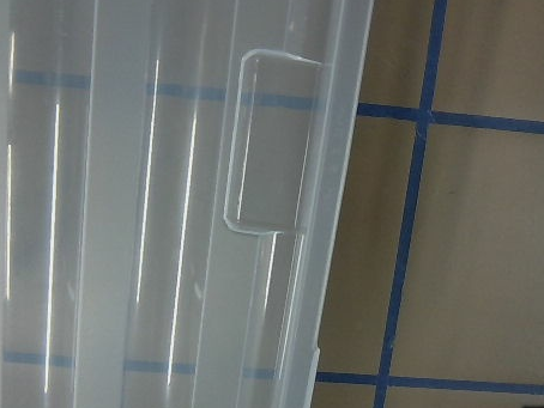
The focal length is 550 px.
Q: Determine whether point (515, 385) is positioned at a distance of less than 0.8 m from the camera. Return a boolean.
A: True
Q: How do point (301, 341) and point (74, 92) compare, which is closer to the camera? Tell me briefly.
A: Point (301, 341), I think.
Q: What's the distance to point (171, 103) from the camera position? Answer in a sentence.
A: I'd say 0.44 m.
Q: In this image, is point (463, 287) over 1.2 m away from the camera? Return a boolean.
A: False
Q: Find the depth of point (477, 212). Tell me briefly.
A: 0.46 m or so.
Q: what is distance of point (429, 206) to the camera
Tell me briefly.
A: Somewhere near 0.46 m.
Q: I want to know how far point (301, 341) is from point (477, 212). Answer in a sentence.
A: I get 0.25 m.
